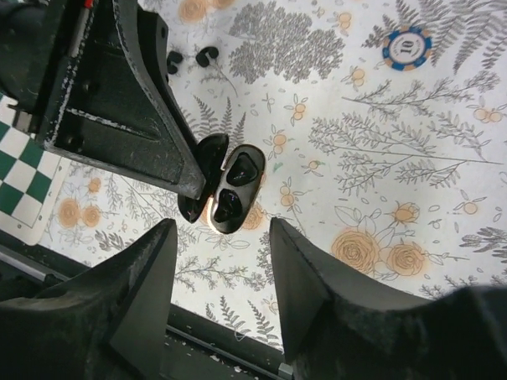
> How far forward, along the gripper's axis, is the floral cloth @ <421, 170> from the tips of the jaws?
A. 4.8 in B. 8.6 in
A
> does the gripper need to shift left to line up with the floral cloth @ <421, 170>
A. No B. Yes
A
